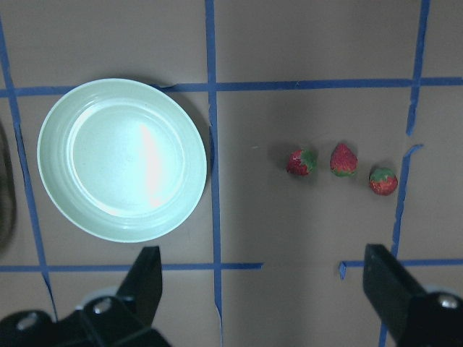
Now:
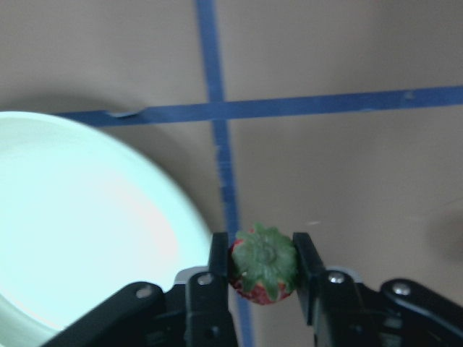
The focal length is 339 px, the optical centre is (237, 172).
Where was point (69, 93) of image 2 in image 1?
[137, 74]
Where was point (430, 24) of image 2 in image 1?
[304, 52]
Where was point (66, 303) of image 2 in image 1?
[115, 197]
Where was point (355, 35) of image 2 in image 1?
[273, 55]
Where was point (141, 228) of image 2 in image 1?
[166, 147]
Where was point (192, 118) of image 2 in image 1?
[198, 89]
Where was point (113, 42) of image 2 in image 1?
[164, 50]
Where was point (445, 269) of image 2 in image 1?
[321, 174]
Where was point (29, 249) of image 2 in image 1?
[99, 160]
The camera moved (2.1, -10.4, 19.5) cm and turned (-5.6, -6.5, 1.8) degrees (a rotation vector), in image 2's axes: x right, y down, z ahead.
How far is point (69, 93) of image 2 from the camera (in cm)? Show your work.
Same point in image 1: (137, 74)
Lens distortion: small
With the camera's turn undone = (137, 74) rotated by (5.6, 6.5, -1.8) degrees = (172, 43)
Shift in x = 172 - 69 = 103 px
Pixels from centre = 172 - 237 = -65 px
Depth = (focal length × move right - pixels from centre × move ahead) / shift = (339 × 2.1 - (-65) × 19.5) / 103 = (711.9 - (-1267.5)) / 103 = 1979.4 / 103 = 19.2 cm
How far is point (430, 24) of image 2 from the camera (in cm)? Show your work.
Same point in image 1: (304, 52)
Lens distortion: small
With the camera's turn undone = (304, 52) rotated by (5.6, 6.5, -1.8) degrees = (344, 6)
Shift in x = 344 - 430 = -86 px
Pixels from centre = 344 - 237 = 107 px
Depth = (focal length × move right - pixels from centre × move ahead) / shift = (339 × 2.1 - 107 × 19.5) / (-86) = (711.9 - 2086.5) / (-86) = -1374.6 / (-86) = 16.0 cm
